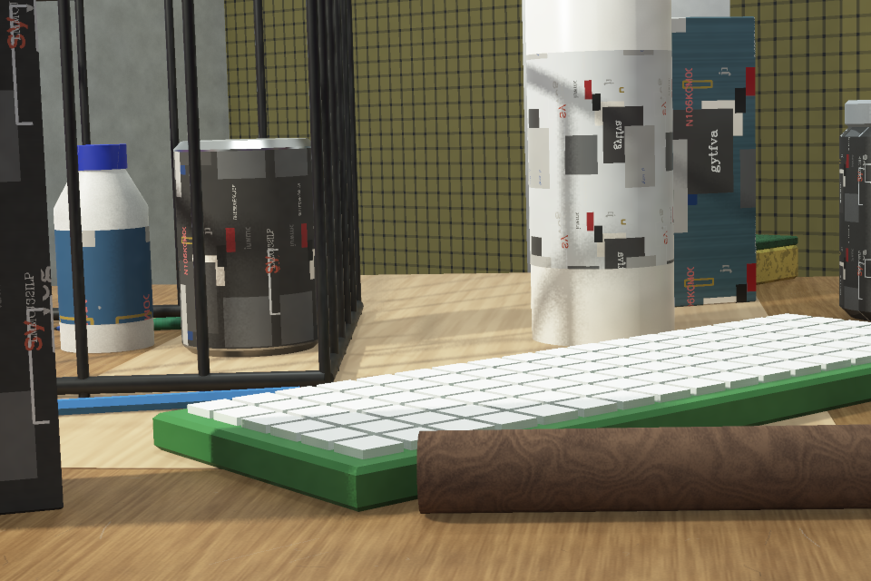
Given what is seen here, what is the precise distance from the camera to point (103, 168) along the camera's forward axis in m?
0.832

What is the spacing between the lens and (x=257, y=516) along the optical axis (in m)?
0.482

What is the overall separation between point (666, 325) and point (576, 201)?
0.082 metres

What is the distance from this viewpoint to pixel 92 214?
32.41 inches

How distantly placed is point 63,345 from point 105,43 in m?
3.235

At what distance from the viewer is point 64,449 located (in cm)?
58.6

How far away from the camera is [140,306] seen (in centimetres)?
84.0

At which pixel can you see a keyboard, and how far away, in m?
(543, 389), 0.588 m

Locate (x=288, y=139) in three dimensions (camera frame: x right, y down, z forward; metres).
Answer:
(-0.075, -0.077, 0.801)

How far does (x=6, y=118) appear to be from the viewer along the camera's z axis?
0.481m

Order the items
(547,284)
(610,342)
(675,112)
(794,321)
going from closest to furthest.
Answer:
(610,342), (794,321), (547,284), (675,112)

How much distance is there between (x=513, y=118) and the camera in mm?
3677

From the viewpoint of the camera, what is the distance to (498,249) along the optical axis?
3.743 metres

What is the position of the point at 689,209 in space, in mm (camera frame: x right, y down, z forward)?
(154, -49, 953)

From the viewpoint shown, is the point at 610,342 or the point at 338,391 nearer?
the point at 338,391

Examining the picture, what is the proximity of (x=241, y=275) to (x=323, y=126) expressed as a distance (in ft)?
0.331

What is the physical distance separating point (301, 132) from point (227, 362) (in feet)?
11.049

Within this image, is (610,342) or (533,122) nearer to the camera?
(610,342)
